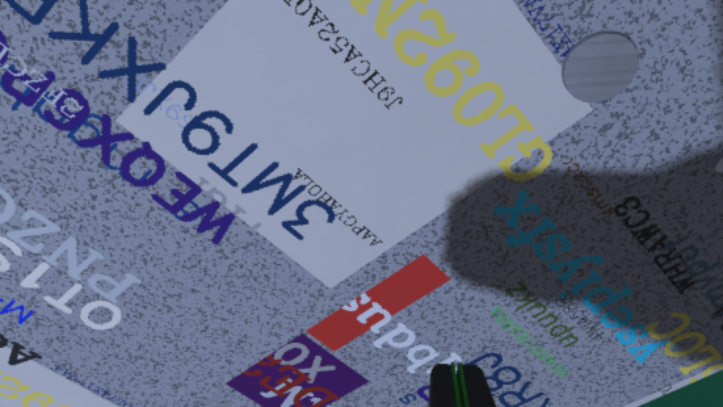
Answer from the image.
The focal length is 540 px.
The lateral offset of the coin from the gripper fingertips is 4.2 centimeters to the right.
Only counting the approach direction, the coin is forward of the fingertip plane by 6.4 centimeters.
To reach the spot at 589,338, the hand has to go right.
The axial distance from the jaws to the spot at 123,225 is 6.5 centimeters.
